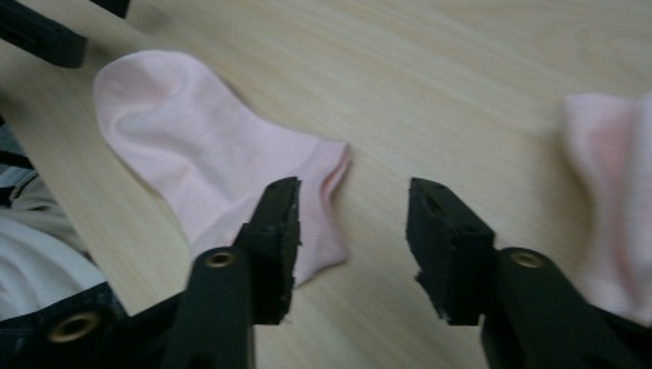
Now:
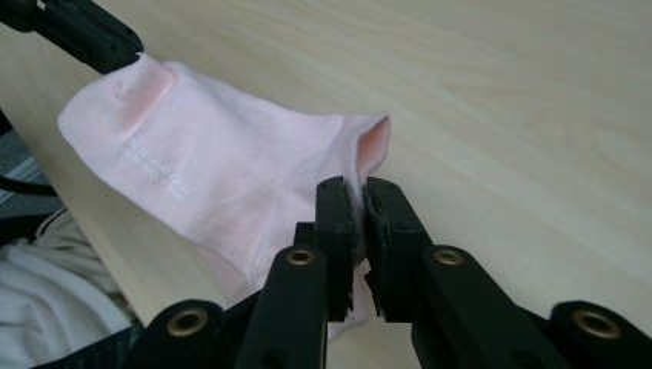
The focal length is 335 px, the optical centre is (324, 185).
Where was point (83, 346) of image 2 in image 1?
[47, 305]
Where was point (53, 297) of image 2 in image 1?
[23, 257]
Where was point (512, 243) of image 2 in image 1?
[514, 170]
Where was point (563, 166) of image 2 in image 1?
[576, 83]
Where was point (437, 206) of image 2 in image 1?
[427, 135]
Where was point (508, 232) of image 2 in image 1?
[509, 159]
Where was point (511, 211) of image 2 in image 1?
[513, 135]
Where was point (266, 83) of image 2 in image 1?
[241, 21]
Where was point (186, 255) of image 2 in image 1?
[151, 202]
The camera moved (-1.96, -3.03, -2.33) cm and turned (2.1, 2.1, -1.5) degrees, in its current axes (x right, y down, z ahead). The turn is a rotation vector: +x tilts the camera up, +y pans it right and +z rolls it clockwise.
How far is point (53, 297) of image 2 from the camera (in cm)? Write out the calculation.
In image 1: (23, 257)
Lens distortion: small
With the camera's turn undone = (23, 257) rotated by (-2.1, -2.1, 1.5) degrees = (-5, 264)
Shift in x = -5 - 53 = -58 px
Pixels from centre = -5 - 324 = -329 px
Depth = (focal length · move right - pixels from centre · move ahead) / shift = (335 · (-1.96) - (-329) · (-2.33)) / (-58) = (-656.6 - 766.57) / (-58) = -1423.17 / (-58) = 24.5 cm
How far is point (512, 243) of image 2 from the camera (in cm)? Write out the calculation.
In image 1: (514, 170)
Lens distortion: small
With the camera's turn undone = (514, 170) rotated by (-2.1, -2.1, 1.5) degrees = (498, 187)
Shift in y = 187 - 243 = -56 px
Pixels from centre = 187 - 185 = 2 px
Depth = (focal length · move down - pixels from centre · move ahead) / shift = (335 · (-3.03) - 2 · (-2.33)) / (-56) = (-1015.05 - (-4.66)) / (-56) = -1010.39 / (-56) = 18.0 cm
